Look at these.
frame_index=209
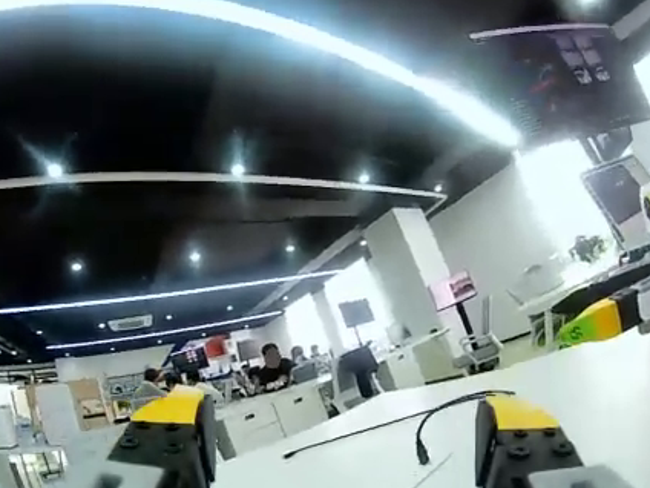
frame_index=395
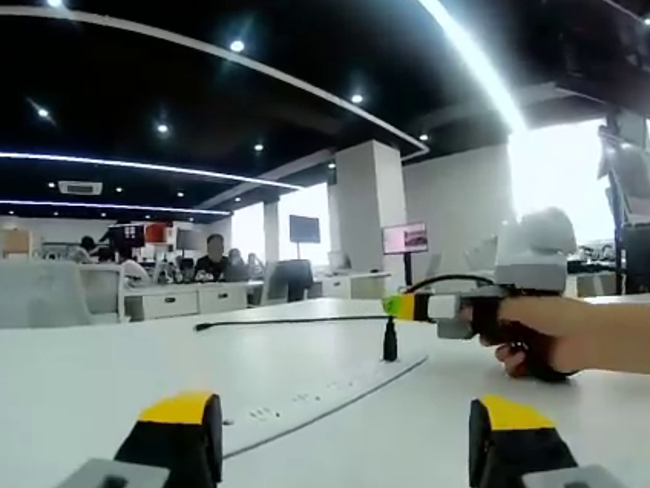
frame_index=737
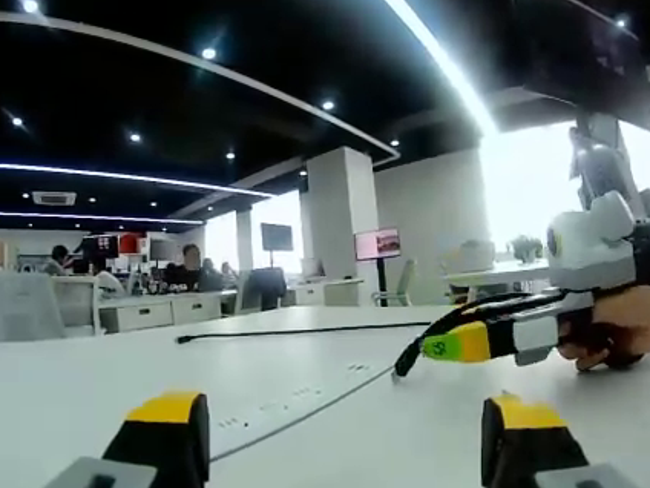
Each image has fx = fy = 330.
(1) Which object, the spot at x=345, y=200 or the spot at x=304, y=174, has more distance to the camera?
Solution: spot at x=304, y=174
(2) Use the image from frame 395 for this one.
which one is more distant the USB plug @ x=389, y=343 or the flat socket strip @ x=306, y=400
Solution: USB plug
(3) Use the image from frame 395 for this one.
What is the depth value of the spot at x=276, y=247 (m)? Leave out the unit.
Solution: 6.38
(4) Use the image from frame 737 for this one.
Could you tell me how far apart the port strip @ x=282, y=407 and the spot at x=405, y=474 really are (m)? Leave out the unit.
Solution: 0.14
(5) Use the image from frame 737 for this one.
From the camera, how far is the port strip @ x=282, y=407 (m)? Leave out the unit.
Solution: 0.26
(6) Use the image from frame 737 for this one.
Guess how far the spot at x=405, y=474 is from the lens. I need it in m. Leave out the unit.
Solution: 0.14
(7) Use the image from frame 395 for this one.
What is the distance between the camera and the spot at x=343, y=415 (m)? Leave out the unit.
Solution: 0.23
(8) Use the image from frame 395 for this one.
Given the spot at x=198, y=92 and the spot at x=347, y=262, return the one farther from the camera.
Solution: spot at x=347, y=262
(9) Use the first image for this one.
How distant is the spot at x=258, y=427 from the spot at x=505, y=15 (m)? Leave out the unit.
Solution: 3.85
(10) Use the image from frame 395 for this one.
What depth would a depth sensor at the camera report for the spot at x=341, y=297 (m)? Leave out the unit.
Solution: 3.09
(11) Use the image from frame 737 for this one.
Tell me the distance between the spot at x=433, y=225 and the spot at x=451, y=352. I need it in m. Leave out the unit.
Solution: 5.17
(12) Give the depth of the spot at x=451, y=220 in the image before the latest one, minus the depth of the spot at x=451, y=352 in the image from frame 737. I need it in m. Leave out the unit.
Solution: 4.83
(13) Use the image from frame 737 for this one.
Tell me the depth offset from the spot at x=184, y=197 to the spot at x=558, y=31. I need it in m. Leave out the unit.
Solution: -5.27
